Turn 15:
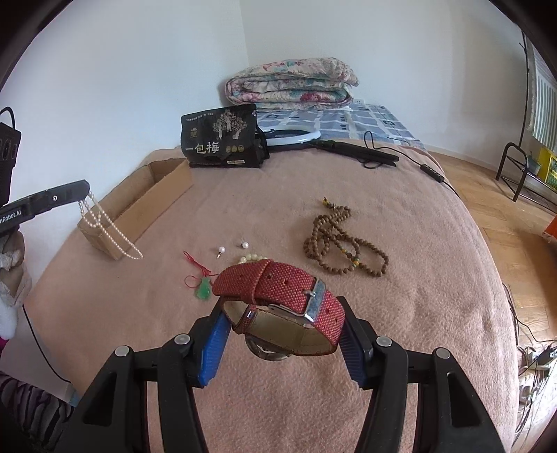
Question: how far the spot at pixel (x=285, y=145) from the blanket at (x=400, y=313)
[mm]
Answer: It comes to 471 mm.

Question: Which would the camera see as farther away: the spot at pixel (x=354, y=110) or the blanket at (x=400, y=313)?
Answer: the spot at pixel (x=354, y=110)

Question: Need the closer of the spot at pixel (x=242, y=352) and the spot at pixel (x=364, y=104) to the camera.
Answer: The spot at pixel (x=242, y=352) is in front.

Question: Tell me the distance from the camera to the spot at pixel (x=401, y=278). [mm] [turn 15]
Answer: Maybe 225 mm.

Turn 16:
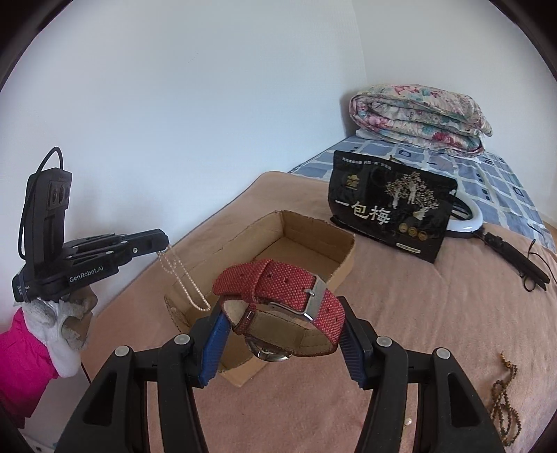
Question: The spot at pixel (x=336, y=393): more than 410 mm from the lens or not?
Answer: Nope

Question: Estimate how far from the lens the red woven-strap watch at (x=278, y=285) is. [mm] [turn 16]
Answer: Somewhere near 77 mm.

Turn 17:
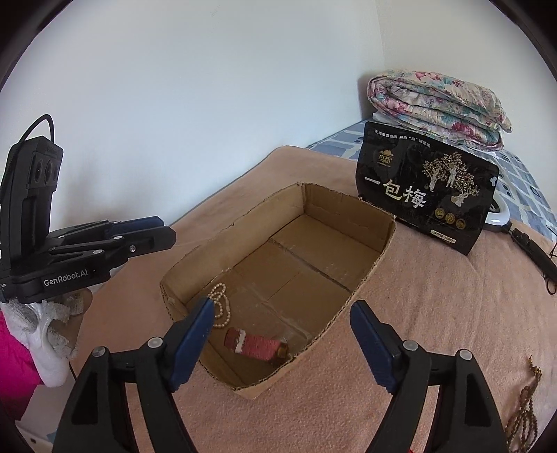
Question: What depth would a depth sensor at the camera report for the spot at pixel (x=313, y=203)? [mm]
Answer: About 337 mm from the camera.

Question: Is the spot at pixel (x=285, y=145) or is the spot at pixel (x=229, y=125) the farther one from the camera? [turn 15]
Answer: The spot at pixel (x=285, y=145), by depth.

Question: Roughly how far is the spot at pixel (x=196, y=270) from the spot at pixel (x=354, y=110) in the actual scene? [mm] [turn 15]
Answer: That's roughly 1234 mm.

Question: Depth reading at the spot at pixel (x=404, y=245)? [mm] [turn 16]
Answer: Maybe 330 mm.

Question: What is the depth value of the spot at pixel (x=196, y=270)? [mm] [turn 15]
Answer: 269 mm from the camera.

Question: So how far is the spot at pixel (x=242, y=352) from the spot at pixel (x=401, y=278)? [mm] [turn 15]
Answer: My estimate is 197 mm.

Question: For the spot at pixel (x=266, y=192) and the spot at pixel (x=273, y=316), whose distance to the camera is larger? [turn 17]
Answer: The spot at pixel (x=266, y=192) lies farther out.

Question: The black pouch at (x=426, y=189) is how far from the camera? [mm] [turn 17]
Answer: Close to 266 mm.

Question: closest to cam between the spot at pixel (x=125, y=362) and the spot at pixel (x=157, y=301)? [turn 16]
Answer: The spot at pixel (x=125, y=362) is closer to the camera.

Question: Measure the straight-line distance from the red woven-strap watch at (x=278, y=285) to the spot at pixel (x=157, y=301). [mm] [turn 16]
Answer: It's about 371 mm.

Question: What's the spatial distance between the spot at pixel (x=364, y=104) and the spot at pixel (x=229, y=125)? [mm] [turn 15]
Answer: roughly 1246 mm

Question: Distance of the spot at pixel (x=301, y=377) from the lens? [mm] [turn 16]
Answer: Around 220 mm.

